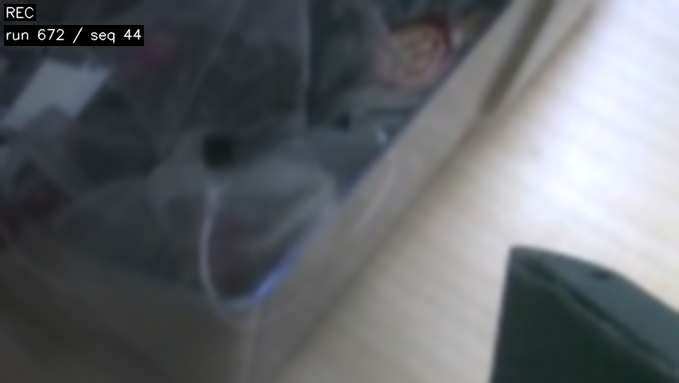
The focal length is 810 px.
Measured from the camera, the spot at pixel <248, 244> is 0.14 m away.
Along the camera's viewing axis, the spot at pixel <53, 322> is 0.16 m out.
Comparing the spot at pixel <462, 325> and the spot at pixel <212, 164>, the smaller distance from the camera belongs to the spot at pixel <212, 164>.
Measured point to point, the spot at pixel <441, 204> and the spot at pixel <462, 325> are 0.04 m apart.
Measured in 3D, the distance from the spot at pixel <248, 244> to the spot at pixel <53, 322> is 0.06 m.
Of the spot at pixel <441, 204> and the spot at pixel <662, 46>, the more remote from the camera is the spot at pixel <662, 46>.
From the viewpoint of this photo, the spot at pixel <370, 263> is 0.21 m away.
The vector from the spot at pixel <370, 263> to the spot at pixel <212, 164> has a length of 0.08 m.
